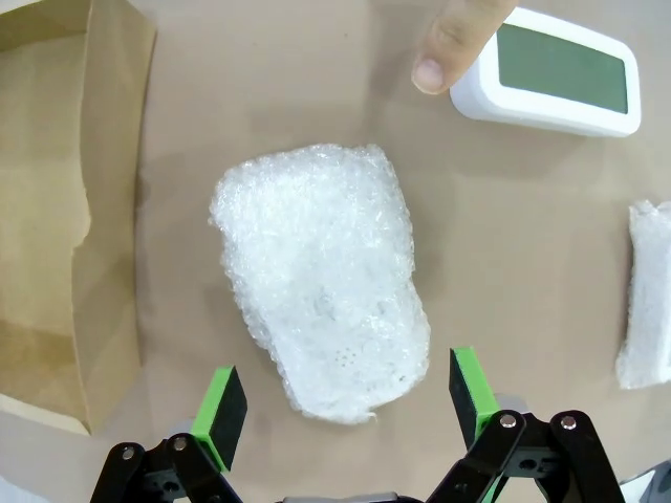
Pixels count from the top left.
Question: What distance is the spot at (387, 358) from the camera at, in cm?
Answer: About 19.9 centimeters from the camera.

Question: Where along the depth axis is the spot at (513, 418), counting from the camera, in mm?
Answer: 92 millimeters.

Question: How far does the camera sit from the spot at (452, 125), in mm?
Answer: 232 millimeters or so.

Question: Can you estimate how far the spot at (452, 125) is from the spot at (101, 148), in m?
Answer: Best guess: 0.210 meters.

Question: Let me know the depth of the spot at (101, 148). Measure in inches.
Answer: It's about 6.5 inches away.

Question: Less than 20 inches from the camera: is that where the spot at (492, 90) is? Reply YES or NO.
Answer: YES

